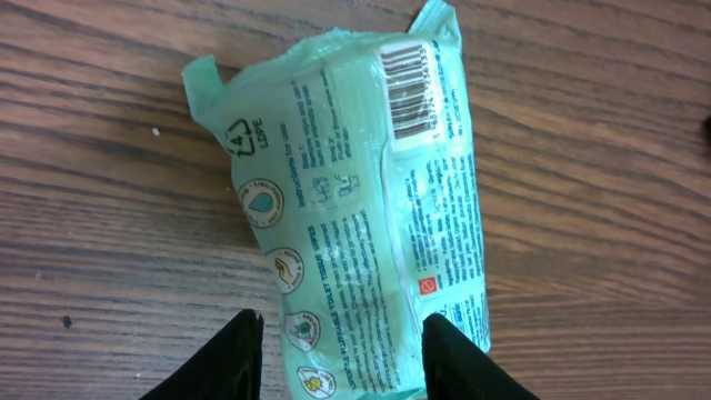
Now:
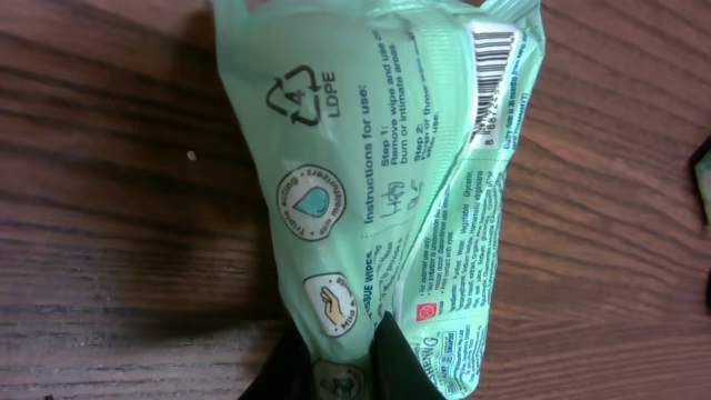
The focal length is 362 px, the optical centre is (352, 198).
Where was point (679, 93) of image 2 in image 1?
[677, 50]
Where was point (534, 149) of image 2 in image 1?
[489, 117]
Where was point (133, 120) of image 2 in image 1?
[111, 105]
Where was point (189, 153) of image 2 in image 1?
[154, 130]
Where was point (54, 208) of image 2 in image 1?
[60, 173]
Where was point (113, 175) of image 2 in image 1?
[99, 147]
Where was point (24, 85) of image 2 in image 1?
[34, 83]
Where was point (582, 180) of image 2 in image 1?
[555, 147]
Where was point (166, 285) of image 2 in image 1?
[145, 235]
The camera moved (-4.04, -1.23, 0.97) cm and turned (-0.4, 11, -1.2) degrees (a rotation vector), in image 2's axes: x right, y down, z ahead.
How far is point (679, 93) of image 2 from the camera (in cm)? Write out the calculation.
Match in image 1: (677, 50)
Lens distortion: small
With the camera's turn undone = (677, 50) rotated by (0.4, -11, 1.2) degrees = (572, 72)
Shift in x = 572 − 679 = -107 px
Pixels from centre = 572 − 352 = 220 px
Depth = (focal length × move right − pixels from centre × move ahead) / shift = (362 × (-4.04) − 220 × 0.97) / (-107) = (-1462.48 − 213.4) / (-107) = -1675.88 / (-107) = 15.7 cm
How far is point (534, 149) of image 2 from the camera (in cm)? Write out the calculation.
Match in image 1: (489, 117)
Lens distortion: small
With the camera's turn undone = (489, 117) rotated by (0.4, -11, 1.2) degrees = (416, 121)
Shift in x = 416 − 534 = -118 px
Pixels from centre = 416 − 352 = 64 px
Depth = (focal length × move right − pixels from centre × move ahead) / shift = (362 × (-4.04) − 64 × 0.97) / (-118) = (-1462.48 − 62.08) / (-118) = -1524.56 / (-118) = 12.9 cm
